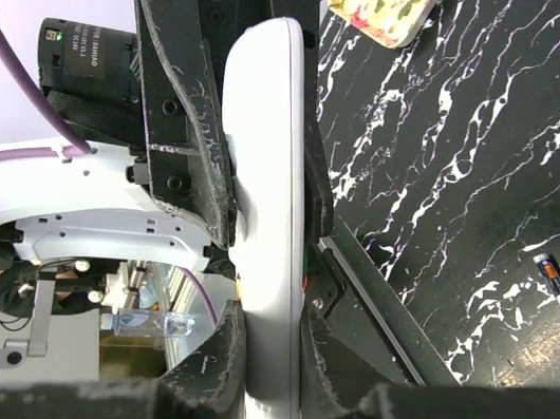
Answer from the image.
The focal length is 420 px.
left or right for the battery seen at x=548, y=270
right
Please tell me the depth of the battery seen at x=548, y=270 as seen from the camera.
29.4 centimeters
